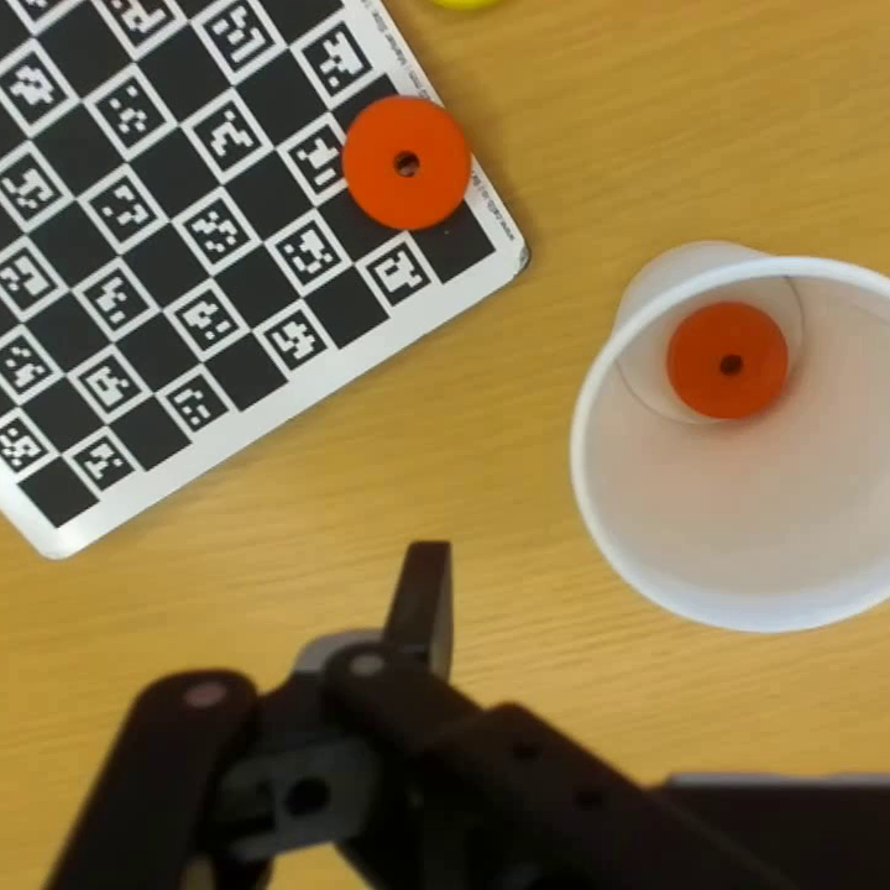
I'm about to grab the orange circle at pixel (x=404, y=152). How wide is it?
A. 1.0 inches B. 2.9 inches C. 1.4 inches D. 2.0 inches
Answer: C
What is the distance between the camera and the white cup?
A. 6.3 inches B. 14.4 inches C. 4.2 inches D. 9.5 inches
Answer: D
